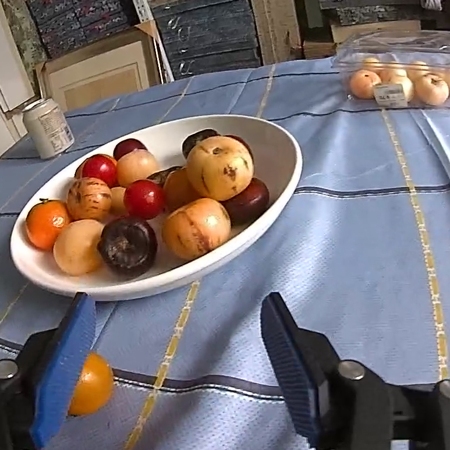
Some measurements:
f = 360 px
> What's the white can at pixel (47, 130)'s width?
Approx. 6.1 centimeters.
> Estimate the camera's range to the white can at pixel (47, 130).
Approx. 52.4 centimeters.
